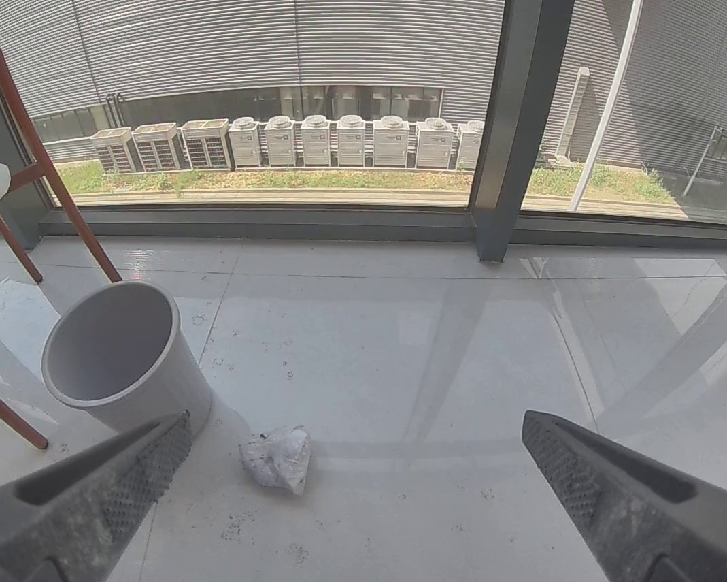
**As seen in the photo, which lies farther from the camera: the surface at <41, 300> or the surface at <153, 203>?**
surface at <153, 203>

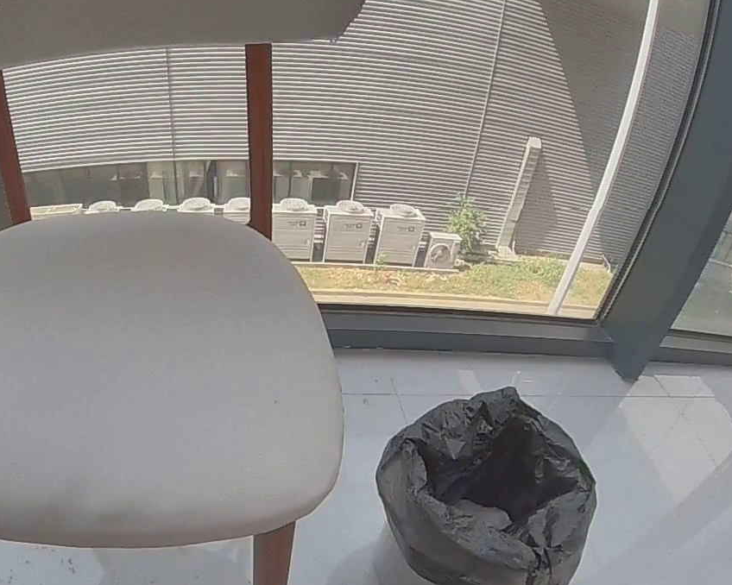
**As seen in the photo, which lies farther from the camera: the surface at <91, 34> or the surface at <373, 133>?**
surface at <373, 133>

